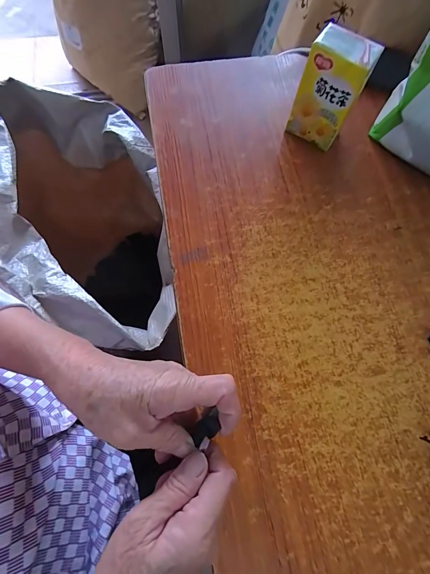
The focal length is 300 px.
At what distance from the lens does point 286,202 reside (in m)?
0.366

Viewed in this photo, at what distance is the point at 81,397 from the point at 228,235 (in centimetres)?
22.8

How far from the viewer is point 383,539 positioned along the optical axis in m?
0.260

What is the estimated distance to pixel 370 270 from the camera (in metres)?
0.342

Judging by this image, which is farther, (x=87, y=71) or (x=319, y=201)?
(x=87, y=71)

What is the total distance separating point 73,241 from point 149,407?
68.7cm

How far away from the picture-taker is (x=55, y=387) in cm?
21.1

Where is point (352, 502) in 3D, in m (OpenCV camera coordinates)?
(0.124, 0.195, 0.269)

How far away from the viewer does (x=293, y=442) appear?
284mm

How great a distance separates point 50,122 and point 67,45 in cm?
79.4

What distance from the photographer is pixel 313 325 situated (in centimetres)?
32.0

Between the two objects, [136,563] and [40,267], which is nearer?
[136,563]

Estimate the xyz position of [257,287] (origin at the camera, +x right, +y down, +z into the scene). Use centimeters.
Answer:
(4.7, 0.0, 33.3)

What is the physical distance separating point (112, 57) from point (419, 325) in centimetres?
117.9

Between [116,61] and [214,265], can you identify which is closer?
[214,265]

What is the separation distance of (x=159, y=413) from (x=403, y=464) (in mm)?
239

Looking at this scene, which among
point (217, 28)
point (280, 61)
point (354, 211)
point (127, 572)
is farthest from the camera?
point (217, 28)

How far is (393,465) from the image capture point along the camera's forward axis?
0.279 metres

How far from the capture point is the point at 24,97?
17.33 inches

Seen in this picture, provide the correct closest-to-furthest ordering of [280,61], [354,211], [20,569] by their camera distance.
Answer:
[20,569], [354,211], [280,61]

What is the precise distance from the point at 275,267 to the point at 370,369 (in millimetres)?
145

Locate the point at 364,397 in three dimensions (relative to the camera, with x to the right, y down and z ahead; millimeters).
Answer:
(150, 111, 298)

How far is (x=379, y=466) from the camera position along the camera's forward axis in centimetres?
27.8
